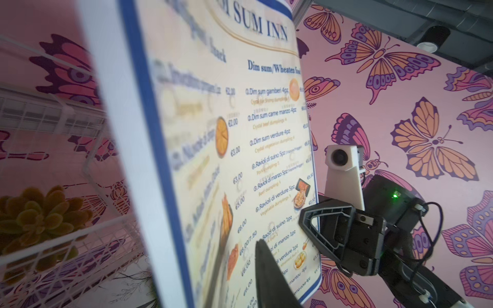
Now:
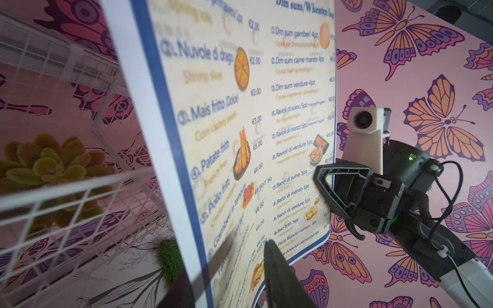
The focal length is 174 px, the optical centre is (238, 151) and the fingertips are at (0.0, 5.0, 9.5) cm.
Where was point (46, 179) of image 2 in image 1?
[27, 228]
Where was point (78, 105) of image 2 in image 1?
[73, 148]
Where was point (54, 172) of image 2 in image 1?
[34, 221]
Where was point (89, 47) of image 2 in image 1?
[82, 101]
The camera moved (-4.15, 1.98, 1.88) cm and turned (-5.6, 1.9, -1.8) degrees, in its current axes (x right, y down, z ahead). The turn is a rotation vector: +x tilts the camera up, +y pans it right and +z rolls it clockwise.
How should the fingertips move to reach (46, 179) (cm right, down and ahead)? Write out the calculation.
Match in image 1: (27, 228)
Lens distortion: small
Without the rotation = (27, 228) rotated by (5.6, -1.9, 1.8) degrees = (18, 204)
Parallax in x = 18 - 46 = -28 px
Pixels from centre = 18 - 238 = -220 px
Depth = (focal length * move right - pixels from centre * move ahead) / parallax = (174 * (-4.15) - (-220) * 1.88) / (-28) = (-722.1 - (-413.6)) / (-28) = -308.5 / (-28) = 11.0 cm
Right of the camera = (x - centre x) * depth / focal length = (46 - 238) * 11.0 / 174 = -12.1 cm
Down from the camera = (y - centre y) * depth / focal length = (179 - 151) * 11.0 / 174 = 1.8 cm
From the fingertips = (right, down, depth) - fingertips = (-12.1, 1.8, 11.0) - (0.0, 5.0, 9.5) = (-12.1, -3.2, 1.5) cm
Would closing now pinch that exact spot? no
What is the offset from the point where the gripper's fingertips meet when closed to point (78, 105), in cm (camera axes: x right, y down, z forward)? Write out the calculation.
Match in image 1: (73, 148)
Lens distortion: small, but non-square pixels can throw off triangulation
Estimated depth ≈ 22.2 cm
Right of the camera ≈ -20.4 cm
Down from the camera ≈ -5.4 cm
From the fingertips = (right, down, depth) - fingertips = (-20.4, -5.4, 22.2) - (0.0, 5.0, 9.5) = (-20.4, -10.4, 12.7) cm
Would closing now pinch that exact spot? no
